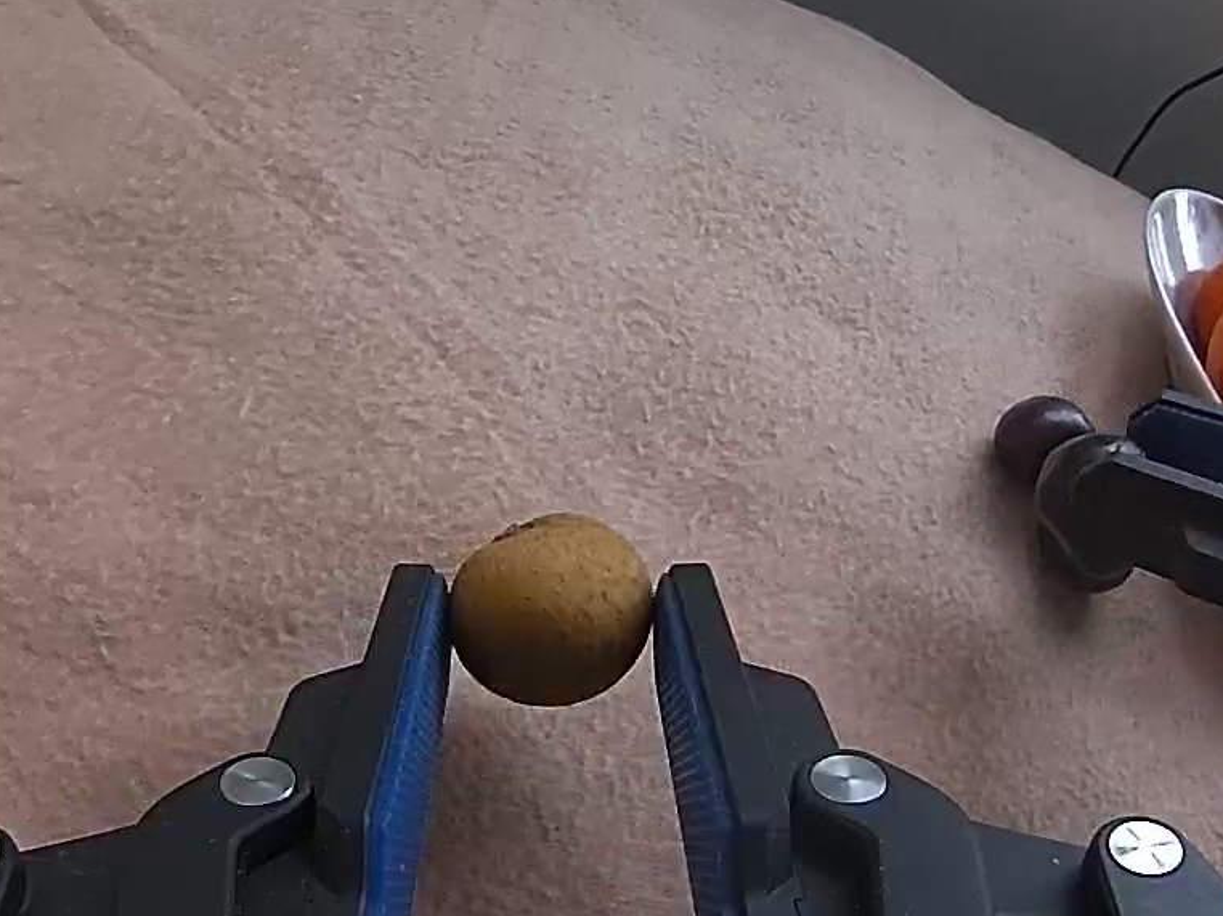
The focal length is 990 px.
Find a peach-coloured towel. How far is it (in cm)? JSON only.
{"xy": [89, 235], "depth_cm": 16.3}
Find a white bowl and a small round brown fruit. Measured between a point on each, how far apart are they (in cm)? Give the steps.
White bowl: at (1196, 235), depth ≈ 28.6 cm
Small round brown fruit: at (549, 608), depth ≈ 11.1 cm
Gap across the image ≈ 23.1 cm
Depth gap = 28.6 - 11.1 = 17.5 cm
Distance = √(gap across the image² + depth gap²) = √(23.1² + 17.5²) = 29.0 cm
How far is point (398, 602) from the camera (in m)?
0.11
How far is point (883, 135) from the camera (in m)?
0.28
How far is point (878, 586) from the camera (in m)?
0.18
